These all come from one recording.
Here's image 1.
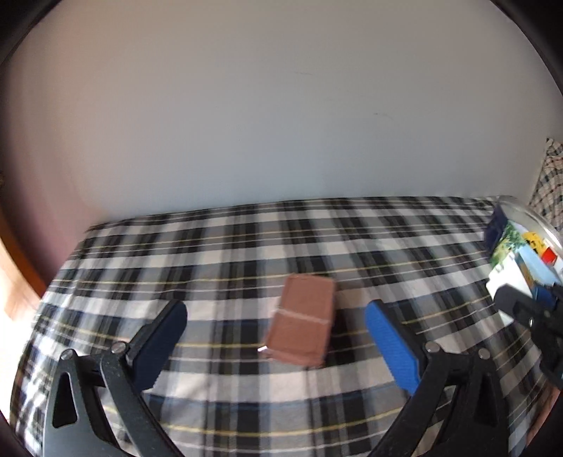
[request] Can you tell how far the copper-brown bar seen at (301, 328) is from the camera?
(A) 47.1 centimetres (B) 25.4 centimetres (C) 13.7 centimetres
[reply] (C)
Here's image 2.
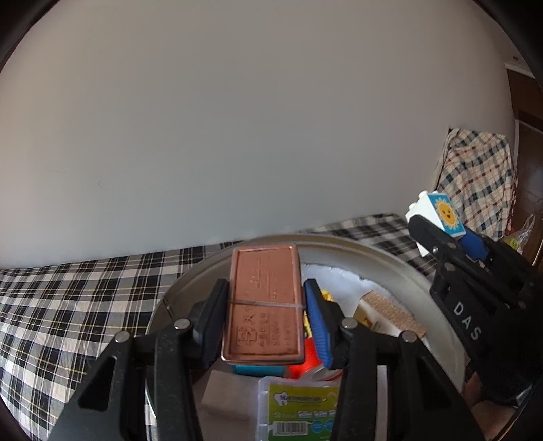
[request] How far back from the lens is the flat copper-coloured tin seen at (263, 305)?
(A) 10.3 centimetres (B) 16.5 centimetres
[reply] (A)
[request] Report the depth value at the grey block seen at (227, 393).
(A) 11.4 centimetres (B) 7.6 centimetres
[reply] (A)
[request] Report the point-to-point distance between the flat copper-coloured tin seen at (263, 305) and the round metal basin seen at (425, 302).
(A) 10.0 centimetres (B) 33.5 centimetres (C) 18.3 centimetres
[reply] (C)
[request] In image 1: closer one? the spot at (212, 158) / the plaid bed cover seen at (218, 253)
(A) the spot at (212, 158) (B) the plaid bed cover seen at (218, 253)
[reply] (B)
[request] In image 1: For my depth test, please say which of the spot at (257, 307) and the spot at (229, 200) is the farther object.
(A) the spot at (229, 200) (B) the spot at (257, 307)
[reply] (A)
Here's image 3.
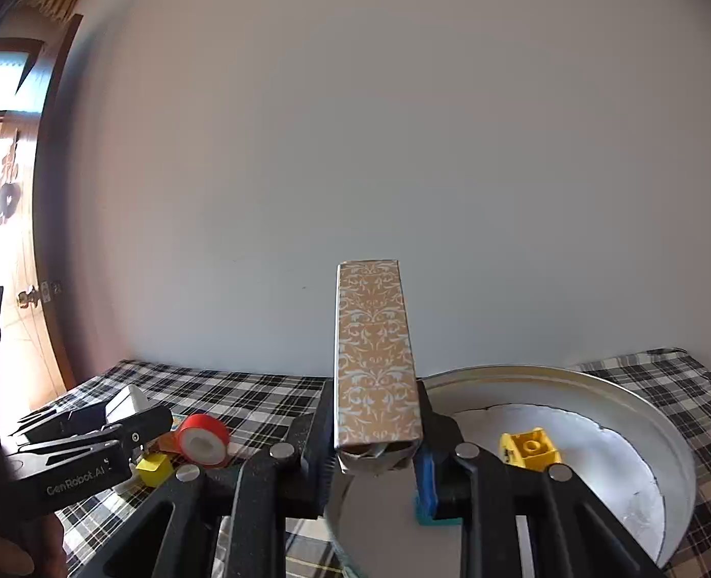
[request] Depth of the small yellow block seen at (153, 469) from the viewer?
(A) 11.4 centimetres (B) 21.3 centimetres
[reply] (B)
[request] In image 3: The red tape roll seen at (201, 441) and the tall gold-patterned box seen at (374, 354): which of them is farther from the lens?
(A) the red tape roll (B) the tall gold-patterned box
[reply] (A)
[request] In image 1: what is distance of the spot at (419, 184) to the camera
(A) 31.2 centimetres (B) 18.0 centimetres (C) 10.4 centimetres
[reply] (A)
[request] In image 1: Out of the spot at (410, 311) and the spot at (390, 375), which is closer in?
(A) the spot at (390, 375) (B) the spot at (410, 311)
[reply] (A)
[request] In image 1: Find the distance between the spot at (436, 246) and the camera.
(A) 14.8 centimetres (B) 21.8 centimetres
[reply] (B)
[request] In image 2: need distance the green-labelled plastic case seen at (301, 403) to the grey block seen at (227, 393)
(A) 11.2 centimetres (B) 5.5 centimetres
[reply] (B)
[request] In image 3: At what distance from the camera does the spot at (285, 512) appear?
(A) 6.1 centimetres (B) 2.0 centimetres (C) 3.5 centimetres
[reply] (A)
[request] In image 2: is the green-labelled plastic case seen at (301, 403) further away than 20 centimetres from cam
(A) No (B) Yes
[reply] (A)
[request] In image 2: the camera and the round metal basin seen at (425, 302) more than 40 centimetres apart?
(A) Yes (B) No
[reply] (B)
